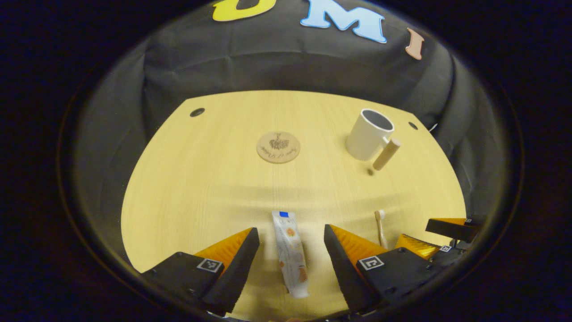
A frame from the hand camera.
The estimated distance from the round wooden coaster seen at x=278, y=147 to the cup seen at x=369, y=134 is 202 millimeters.
The wooden desktop seen at x=214, y=197 lies at a distance from the pale toothbrush seen at x=381, y=228 of about 327 millimeters.
The point at x=383, y=225 lies at a distance from the white toothpaste tube seen at x=290, y=253 of about 193 millimeters.
In this image, the depth of the wooden desktop seen at x=214, y=197 is roughly 238 millimeters.
The camera sees the pale toothbrush seen at x=381, y=228 at a depth of 206 millimeters.
The depth of the round wooden coaster seen at x=278, y=147 is 322 millimeters.
The cup seen at x=369, y=134 is at a depth of 252 millimeters.
The depth at the white toothpaste tube seen at x=290, y=253 is 164 millimeters.
